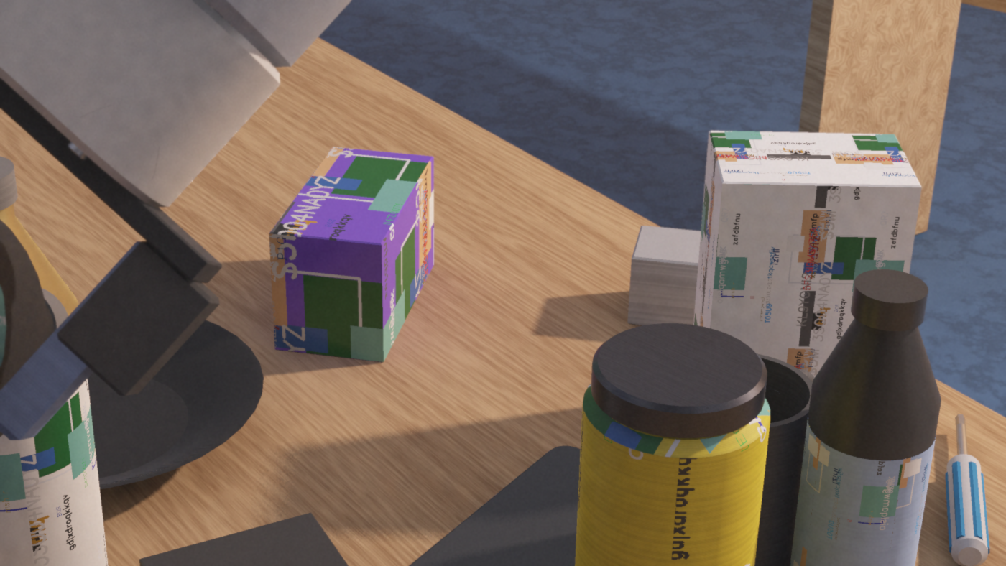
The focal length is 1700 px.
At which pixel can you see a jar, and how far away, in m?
(672,449), 0.648 m

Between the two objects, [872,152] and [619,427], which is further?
[872,152]

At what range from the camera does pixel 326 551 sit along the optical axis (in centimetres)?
77.5

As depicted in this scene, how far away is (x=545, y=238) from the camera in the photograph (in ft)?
3.653

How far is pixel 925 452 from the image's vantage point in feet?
2.341

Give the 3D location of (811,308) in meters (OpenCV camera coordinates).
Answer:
(0.154, 0.013, 0.846)

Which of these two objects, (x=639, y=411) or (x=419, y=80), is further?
(x=419, y=80)

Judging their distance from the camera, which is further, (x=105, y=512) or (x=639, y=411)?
(x=105, y=512)

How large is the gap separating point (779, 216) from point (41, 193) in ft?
1.850

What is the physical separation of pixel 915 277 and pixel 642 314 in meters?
0.315

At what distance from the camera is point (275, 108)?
51.41 inches

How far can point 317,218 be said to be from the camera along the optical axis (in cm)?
95.9

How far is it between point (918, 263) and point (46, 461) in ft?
6.750

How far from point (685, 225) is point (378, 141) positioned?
1486mm

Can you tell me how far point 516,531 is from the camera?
0.813 meters

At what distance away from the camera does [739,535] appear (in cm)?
67.6

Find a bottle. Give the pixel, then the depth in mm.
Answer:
(869, 433), 701 mm

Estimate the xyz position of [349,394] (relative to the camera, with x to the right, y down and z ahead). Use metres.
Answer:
(-0.085, 0.062, 0.936)

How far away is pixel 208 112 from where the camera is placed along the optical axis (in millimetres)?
377
